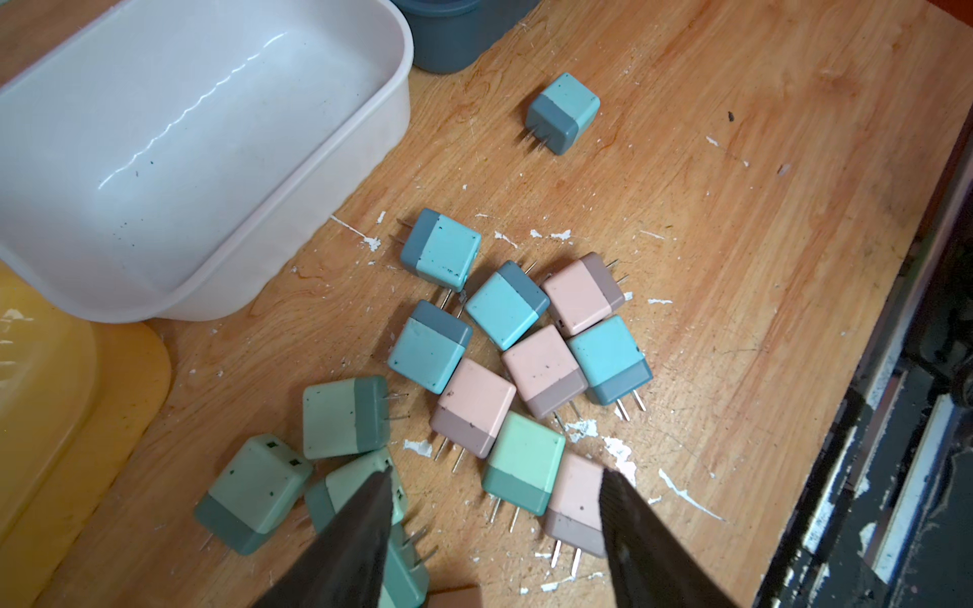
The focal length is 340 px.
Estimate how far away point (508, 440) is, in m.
0.207
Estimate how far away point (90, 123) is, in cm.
22.0
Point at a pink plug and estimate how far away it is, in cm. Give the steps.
Pixel: (574, 505)
Edges: (572, 454), (575, 576)
Size in pixels = √((575 − 572)² + (576 − 454)²) = 122 px
Physical size ≈ 7.7 cm
Depth = focal length × physical size ÷ size in pixels = 340 × 7.7 ÷ 122 = 21.5 cm
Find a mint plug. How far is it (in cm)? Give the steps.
Pixel: (521, 469)
Edges: (492, 449), (556, 476)
Size in pixels = √((556 − 492)² + (476 − 449)²) = 69 px
Physical size ≈ 4.1 cm
Depth = focal length × physical size ÷ size in pixels = 340 × 4.1 ÷ 69 = 20.2 cm
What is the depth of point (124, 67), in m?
0.220
